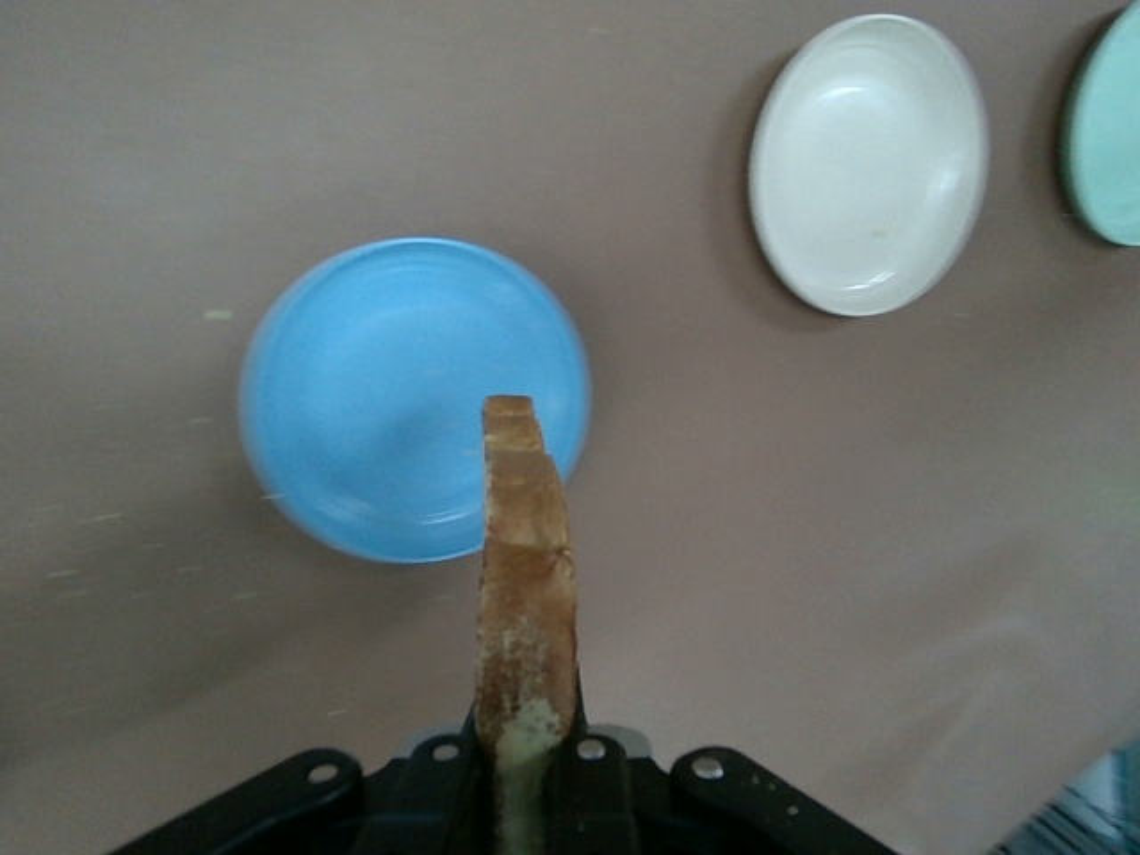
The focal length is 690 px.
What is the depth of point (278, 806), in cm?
10.1
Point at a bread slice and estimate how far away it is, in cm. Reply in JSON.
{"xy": [528, 595], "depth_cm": 12.1}
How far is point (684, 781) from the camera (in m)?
0.107
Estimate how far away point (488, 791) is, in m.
0.120
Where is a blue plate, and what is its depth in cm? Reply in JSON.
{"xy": [374, 364], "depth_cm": 41.5}
